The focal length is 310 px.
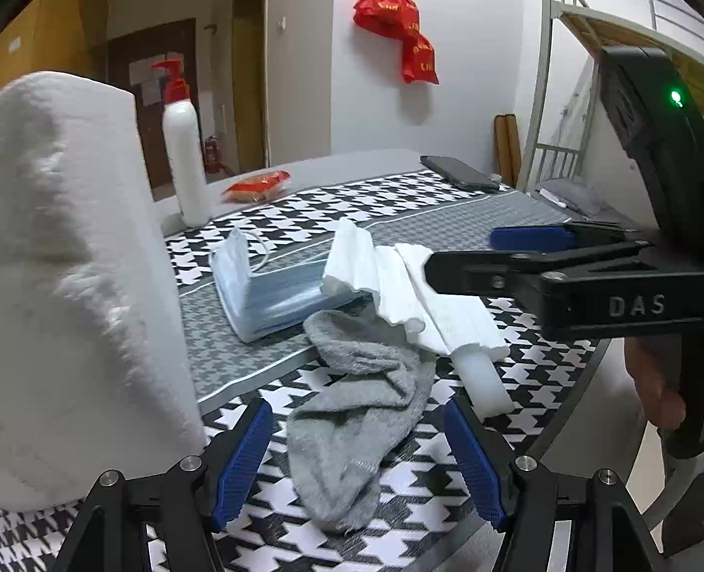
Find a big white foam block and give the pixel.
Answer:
(57, 284)

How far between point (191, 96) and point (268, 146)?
6.398 feet

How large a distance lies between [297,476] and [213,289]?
161 millimetres

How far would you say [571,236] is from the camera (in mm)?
148

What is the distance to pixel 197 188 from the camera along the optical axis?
0.293m

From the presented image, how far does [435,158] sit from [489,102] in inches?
70.50

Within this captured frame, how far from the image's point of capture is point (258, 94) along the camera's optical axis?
222.7cm

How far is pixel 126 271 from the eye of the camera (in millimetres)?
88

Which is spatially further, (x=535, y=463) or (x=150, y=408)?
(x=150, y=408)

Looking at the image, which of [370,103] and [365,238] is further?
[370,103]

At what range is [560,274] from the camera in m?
0.077

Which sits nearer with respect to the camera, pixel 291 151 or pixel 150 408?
pixel 150 408

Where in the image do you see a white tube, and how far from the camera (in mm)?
(485, 378), 150 mm

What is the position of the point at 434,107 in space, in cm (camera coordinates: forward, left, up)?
(151.7, -46.3, 104.5)

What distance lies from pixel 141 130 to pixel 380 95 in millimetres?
2942

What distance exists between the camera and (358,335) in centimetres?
16.1

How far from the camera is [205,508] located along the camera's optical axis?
0.054 meters

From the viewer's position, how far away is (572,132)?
5.154ft

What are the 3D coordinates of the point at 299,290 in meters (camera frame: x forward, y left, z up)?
(0.184, 0.032, -0.002)

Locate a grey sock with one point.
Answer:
[360, 423]
